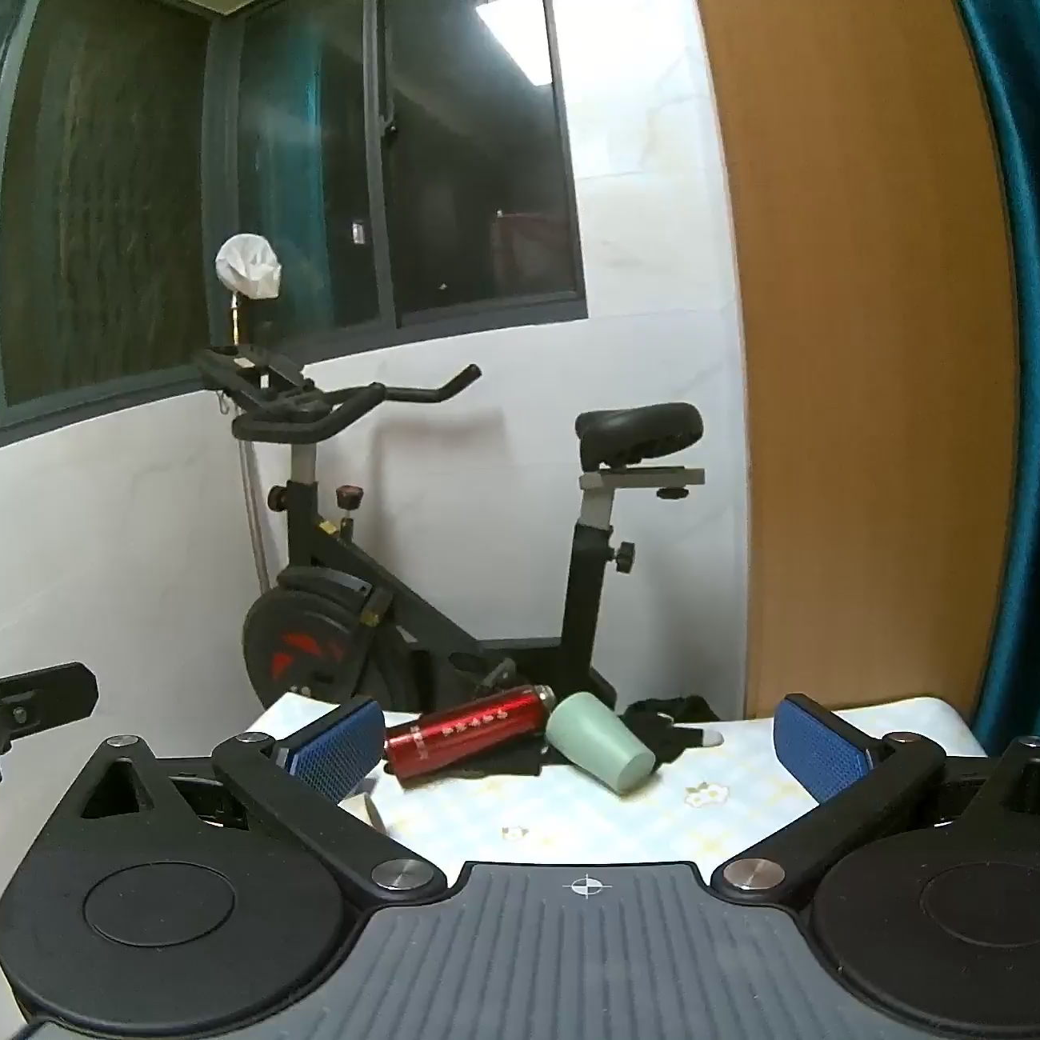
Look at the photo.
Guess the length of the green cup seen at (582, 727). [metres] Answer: 0.119 m
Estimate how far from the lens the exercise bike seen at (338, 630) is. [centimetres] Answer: 111.2 cm
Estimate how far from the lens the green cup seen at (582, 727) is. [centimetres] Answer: 59.9 cm
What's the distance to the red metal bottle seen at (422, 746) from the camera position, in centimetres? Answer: 59.1 cm
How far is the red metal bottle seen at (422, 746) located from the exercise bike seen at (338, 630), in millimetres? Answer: 619 mm
